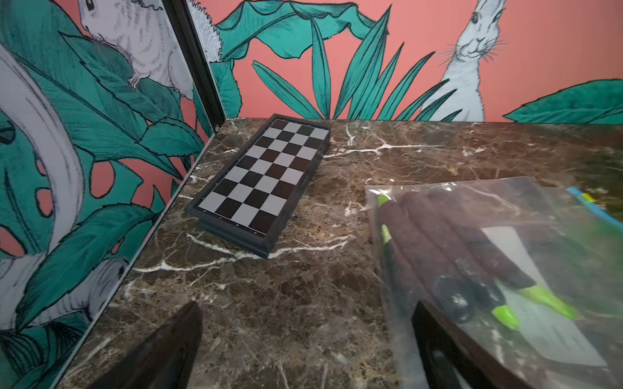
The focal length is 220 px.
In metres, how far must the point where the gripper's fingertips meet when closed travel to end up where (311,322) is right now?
0.162

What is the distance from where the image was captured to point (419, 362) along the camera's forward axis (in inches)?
8.12

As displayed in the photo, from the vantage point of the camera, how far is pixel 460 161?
1.244 feet

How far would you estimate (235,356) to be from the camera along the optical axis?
218 millimetres

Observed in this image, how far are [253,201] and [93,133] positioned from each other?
0.225 metres

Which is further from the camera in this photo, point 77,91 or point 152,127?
point 152,127

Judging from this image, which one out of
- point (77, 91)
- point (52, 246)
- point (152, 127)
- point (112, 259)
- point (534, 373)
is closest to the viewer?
point (534, 373)

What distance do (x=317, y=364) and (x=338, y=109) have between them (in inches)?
17.88

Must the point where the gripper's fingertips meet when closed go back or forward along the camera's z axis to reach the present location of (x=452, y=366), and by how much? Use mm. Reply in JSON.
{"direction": "back", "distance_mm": 22}

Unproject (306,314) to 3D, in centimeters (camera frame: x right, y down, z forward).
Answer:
(0.1, 12.9, 23.9)

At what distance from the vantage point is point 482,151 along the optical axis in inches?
15.44

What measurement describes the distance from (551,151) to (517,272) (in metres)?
0.271

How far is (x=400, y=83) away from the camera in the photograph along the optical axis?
0.461 metres

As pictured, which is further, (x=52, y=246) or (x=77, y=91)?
(x=77, y=91)

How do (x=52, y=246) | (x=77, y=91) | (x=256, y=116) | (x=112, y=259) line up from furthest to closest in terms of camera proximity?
(x=256, y=116)
(x=112, y=259)
(x=77, y=91)
(x=52, y=246)

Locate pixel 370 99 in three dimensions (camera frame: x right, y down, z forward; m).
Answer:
(0.144, -0.188, 0.488)

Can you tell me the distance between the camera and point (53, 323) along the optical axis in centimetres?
25.2

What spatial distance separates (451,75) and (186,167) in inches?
22.79

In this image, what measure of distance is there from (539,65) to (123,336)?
2.500 ft

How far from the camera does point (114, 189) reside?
31.7cm

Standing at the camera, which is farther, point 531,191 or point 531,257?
point 531,191

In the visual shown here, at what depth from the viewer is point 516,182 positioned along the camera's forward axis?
0.341 meters

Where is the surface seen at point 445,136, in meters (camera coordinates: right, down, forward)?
(0.274, -0.096, 0.426)

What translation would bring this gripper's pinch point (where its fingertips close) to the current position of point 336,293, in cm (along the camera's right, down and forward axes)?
(3.5, 6.2, 15.6)

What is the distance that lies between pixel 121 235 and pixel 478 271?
0.488 m

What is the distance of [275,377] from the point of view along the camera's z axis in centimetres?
20.6

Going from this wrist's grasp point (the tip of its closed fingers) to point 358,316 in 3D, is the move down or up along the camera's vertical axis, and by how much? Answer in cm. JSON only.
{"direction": "down", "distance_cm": 7.8}
